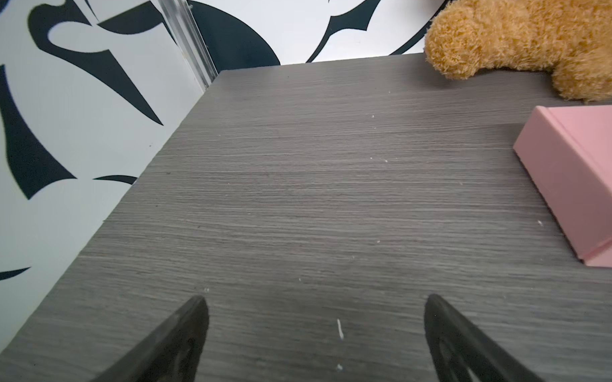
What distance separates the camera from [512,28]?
0.730ft

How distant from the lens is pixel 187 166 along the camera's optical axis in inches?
10.80

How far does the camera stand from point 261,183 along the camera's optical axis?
0.234 m

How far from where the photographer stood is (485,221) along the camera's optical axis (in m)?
0.167

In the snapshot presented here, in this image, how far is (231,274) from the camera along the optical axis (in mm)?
180

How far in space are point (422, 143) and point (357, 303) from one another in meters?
0.163

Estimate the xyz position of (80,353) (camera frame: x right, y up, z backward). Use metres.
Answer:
(-0.156, -0.105, -0.166)

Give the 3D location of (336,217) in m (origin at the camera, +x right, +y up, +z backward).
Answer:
(0.027, -0.021, -0.194)

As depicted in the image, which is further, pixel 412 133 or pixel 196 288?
pixel 412 133

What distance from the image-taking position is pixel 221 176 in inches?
9.92

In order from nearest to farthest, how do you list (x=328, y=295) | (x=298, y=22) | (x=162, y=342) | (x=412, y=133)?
(x=162, y=342)
(x=328, y=295)
(x=412, y=133)
(x=298, y=22)

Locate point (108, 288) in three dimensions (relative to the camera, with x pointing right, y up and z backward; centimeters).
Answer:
(-16.2, -7.5, -19.3)

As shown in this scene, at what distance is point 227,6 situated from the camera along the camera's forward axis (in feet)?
1.277

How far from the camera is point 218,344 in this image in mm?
153

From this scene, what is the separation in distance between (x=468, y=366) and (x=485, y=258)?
0.364 feet

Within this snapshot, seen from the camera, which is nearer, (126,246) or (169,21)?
(126,246)

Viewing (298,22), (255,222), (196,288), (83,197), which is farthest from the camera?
(298,22)

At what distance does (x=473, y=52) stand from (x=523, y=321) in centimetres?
21.8

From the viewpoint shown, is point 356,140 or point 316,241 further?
point 356,140

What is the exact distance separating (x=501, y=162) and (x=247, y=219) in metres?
0.234

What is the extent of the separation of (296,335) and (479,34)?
287 millimetres

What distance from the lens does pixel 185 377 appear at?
0.086 meters

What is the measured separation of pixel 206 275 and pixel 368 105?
0.825 feet
